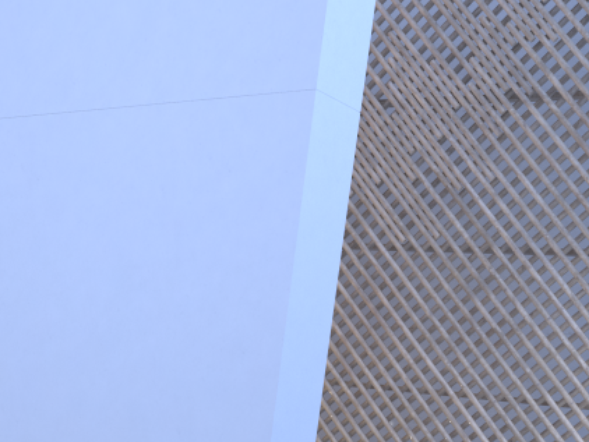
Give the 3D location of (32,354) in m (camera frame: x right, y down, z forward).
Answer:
(-0.70, 0.34, 3.13)

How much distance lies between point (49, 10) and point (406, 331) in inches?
152

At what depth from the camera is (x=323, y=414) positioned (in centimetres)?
833

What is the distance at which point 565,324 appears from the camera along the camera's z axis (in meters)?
6.43

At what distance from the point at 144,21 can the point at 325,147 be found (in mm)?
606

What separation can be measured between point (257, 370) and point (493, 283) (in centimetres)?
531

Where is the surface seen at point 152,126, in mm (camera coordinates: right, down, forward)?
(-349, -217, 3023)

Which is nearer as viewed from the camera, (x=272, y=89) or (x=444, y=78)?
(x=272, y=89)

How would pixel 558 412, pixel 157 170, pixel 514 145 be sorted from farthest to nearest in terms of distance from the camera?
pixel 514 145, pixel 558 412, pixel 157 170

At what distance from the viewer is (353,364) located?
6939 millimetres

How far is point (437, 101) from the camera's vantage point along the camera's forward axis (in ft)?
23.3

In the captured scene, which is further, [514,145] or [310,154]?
[514,145]

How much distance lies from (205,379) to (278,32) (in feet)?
2.53

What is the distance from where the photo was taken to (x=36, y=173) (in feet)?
10.6

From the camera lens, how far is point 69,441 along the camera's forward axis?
3.00m

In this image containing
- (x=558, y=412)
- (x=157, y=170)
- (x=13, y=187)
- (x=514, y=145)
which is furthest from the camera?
(x=514, y=145)

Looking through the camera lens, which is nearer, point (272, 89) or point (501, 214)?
point (272, 89)

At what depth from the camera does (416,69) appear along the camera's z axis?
23.2 ft

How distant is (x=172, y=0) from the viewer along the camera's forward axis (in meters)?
3.06

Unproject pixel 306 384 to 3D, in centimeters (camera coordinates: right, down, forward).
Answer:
(3, 37, 277)

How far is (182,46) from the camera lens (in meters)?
3.01

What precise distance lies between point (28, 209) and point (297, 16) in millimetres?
896

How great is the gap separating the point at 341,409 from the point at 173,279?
4.10 meters
